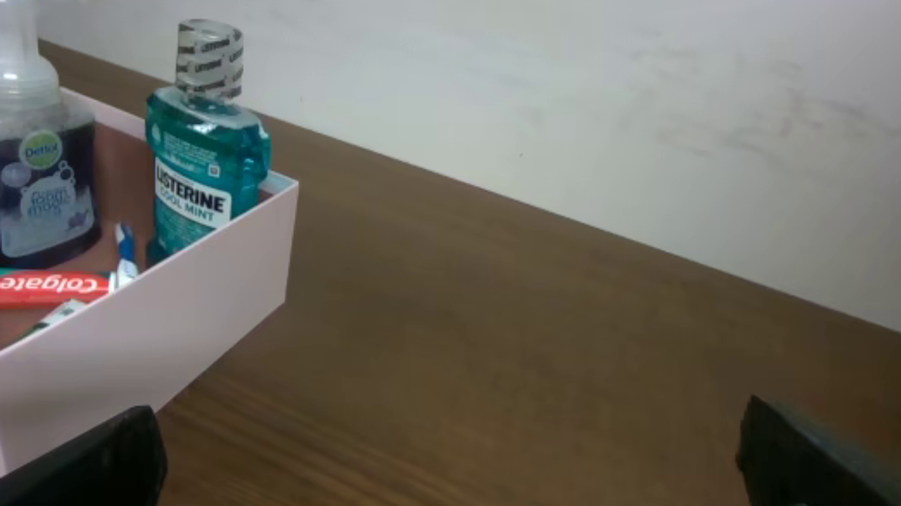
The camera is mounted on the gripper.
Need the left-right offset of the container at pixel (144, 337) wrt the fingertips.
1) 13 centimetres to the left
2) 13 centimetres to the right
Answer: 1)
Distance of the container at pixel (144, 337) from the lens?
1) 25 centimetres
2) 52 centimetres
Answer: 1)
